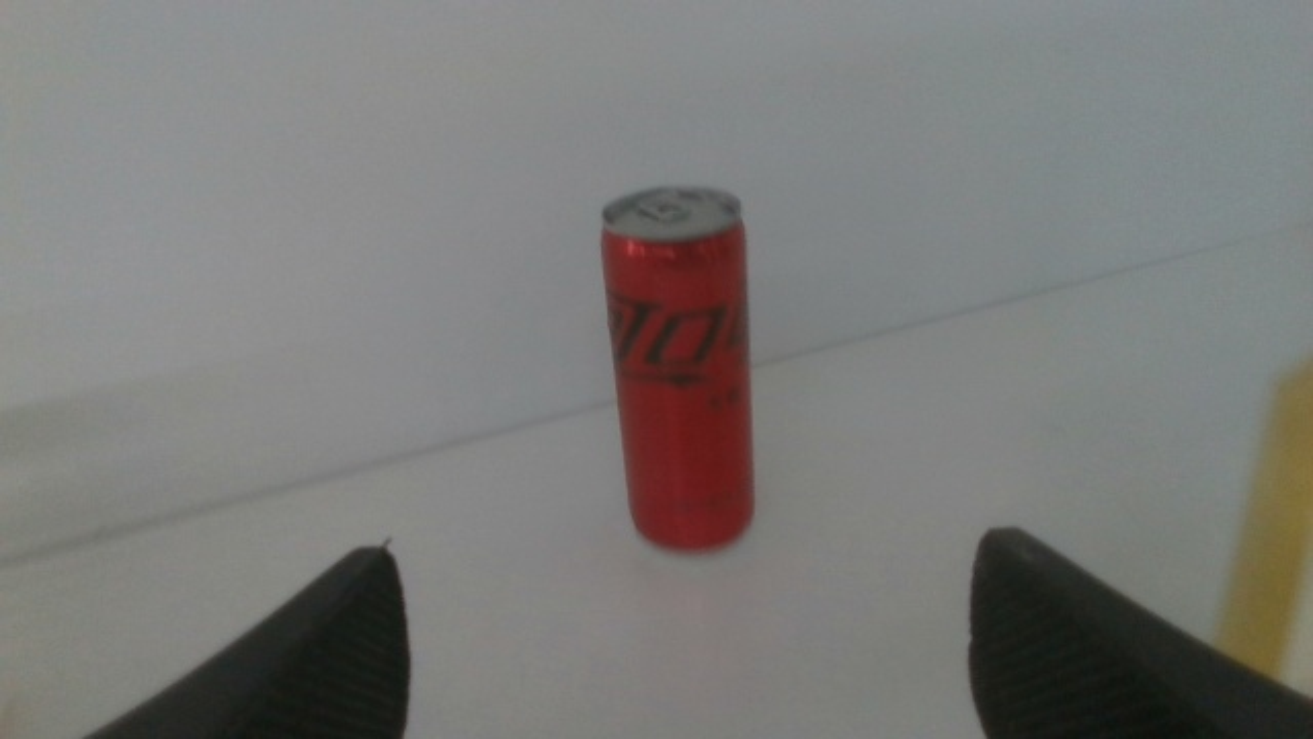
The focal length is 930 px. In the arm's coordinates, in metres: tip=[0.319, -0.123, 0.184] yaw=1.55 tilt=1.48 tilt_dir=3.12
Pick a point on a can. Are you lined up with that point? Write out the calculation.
Can: pixel (682, 370)
Going straight down, the gripper lands: below the image
Gap right in the image ≈ 0.004 m
Gap up in the image ≈ 0.205 m
Image right, in the arm's axes = (cos(yaw), sin(yaw)) = (cos(1.55), sin(1.55)) = (0.021, 1.000)
Image up, in the arm's axes = (-sin(yaw), cos(yaw)) = (-1.000, 0.021)
Move = gap right · image right + gap up · image up = 0.004 · (0.021, 1.000) + 0.205 · (-1.000, 0.021) = (-0.205, 0.008) m
Target = tip + move = (0.319, -0.123) + (-0.205, 0.008) = (0.114, -0.115) m
Length of the move = √((-0.205)² + 0.008²) = 0.205 m
Lined up (within 0.02 m)? 0.205 ≥ 0.02, so no
